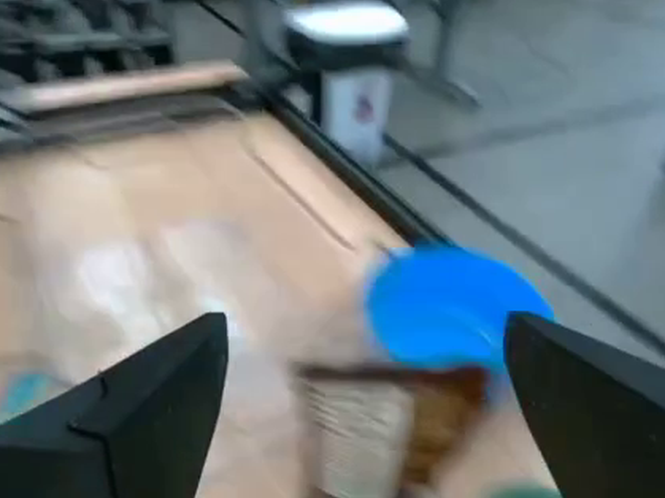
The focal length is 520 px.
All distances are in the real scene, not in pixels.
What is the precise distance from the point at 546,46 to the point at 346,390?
409.4cm

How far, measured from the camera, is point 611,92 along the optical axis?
307.1cm

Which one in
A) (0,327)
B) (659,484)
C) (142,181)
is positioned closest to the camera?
(659,484)

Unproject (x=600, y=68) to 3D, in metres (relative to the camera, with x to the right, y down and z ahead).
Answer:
(1.749, -1.177, 3.397)

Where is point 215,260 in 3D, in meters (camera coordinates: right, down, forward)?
(-0.096, 0.010, 0.420)

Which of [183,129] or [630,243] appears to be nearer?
[183,129]

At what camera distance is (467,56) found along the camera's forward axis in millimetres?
3407

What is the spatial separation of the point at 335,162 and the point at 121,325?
10.96 inches

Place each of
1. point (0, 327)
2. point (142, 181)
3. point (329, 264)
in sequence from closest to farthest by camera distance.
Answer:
point (0, 327) < point (329, 264) < point (142, 181)

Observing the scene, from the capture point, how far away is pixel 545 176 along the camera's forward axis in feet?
7.312

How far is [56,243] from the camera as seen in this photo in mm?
424

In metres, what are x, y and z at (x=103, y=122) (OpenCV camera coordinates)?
(-0.256, -0.141, 0.566)

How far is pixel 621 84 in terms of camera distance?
10.416 feet

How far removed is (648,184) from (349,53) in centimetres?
142.7

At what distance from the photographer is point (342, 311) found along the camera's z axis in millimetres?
388

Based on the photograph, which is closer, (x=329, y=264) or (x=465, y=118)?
(x=329, y=264)

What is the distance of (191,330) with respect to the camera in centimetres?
9.4

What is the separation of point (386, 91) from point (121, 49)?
1.038 m

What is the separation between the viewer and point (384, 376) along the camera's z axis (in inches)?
7.82

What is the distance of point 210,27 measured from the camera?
3.296 m

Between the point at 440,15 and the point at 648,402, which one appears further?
the point at 440,15

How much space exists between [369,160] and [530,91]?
1372mm

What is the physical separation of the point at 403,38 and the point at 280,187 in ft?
5.002
